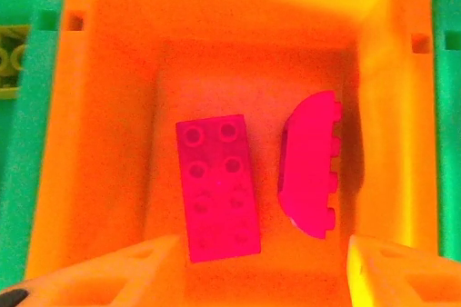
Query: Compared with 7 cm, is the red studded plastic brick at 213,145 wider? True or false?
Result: false
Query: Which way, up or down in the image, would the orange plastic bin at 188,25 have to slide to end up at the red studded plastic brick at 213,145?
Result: down
